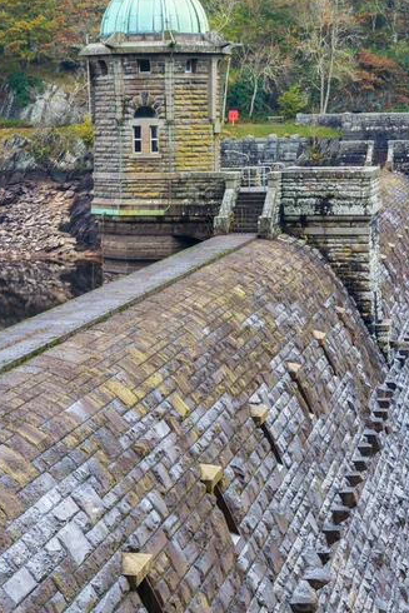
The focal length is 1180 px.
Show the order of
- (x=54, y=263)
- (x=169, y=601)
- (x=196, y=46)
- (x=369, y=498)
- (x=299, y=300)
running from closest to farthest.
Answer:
(x=169, y=601) < (x=369, y=498) < (x=299, y=300) < (x=196, y=46) < (x=54, y=263)

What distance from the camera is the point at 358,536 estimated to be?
1932 cm

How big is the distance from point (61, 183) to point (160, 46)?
1812 inches

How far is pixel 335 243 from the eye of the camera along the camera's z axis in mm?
30948

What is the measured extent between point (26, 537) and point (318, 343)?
14690 mm

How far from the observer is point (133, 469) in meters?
13.2

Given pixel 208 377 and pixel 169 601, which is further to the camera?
pixel 208 377

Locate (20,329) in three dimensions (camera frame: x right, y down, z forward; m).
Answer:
(-2.66, 0.33, 17.09)

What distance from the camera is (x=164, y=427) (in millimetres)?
14773

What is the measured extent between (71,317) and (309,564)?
5.10m

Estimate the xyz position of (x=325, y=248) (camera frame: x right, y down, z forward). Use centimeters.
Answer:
(320, -154, 3114)

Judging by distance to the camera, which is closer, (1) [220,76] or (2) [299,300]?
(2) [299,300]

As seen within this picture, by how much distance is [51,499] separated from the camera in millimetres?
11349

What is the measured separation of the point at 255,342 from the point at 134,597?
376 inches

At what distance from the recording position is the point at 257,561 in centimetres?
1510

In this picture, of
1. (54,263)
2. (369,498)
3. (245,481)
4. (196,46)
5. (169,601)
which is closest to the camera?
(169,601)

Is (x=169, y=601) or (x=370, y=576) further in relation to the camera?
(x=370, y=576)

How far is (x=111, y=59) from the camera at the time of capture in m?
34.2

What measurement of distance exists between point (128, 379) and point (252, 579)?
2.93m

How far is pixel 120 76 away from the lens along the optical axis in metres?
34.4

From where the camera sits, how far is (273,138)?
68632 millimetres

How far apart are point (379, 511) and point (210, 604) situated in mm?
8730

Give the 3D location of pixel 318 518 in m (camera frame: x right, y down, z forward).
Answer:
(1.78, 3.31, 18.46)
